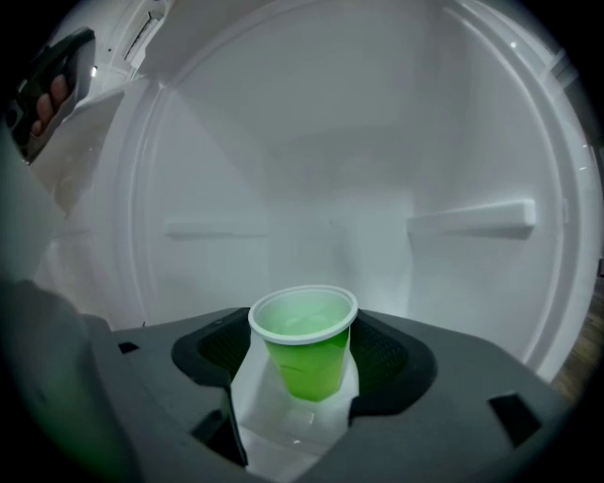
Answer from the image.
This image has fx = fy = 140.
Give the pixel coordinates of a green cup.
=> column 303, row 366
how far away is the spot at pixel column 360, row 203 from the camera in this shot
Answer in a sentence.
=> That's 170 millimetres.
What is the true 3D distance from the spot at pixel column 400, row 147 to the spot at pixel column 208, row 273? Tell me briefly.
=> ~266 millimetres
